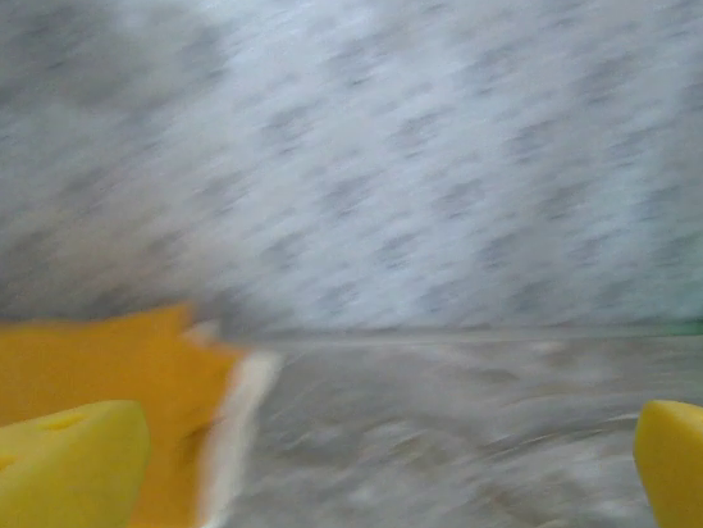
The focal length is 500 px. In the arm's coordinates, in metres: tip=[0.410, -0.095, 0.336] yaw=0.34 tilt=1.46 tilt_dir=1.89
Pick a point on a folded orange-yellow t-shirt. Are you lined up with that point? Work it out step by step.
Folded orange-yellow t-shirt: at (83, 363)
Where the gripper would land if lowered vertically: below the picture
Offset right in the picture ≈ -0.225 m
Offset up in the picture ≈ 0.237 m
Picture right, in the arm's axes = (cos(yaw), sin(yaw)) = (cos(0.34), sin(0.34)) = (0.943, 0.333)
Picture up, in the arm's axes = (-sin(yaw), cos(yaw)) = (-0.333, 0.943)
Move = offset right * picture right + offset up * picture up = -0.225 * (0.943, 0.333) + 0.237 * (-0.333, 0.943) = (-0.291, 0.149) m
Target = tip + move = (0.410, -0.095) + (-0.291, 0.149) = (0.119, 0.054) m
Distance to move = sqrt((-0.291)^2 + 0.149^2) = 0.327 m
Lined up (within 0.02 m)? 0.327 >= 0.02, so no
